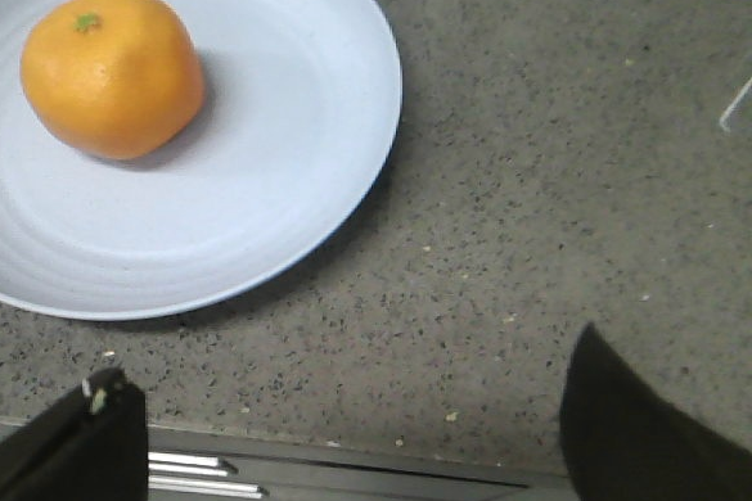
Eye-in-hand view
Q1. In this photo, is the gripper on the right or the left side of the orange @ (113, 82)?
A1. right

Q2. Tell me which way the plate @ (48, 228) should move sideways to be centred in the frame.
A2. right

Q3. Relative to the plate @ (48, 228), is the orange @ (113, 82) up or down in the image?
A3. up

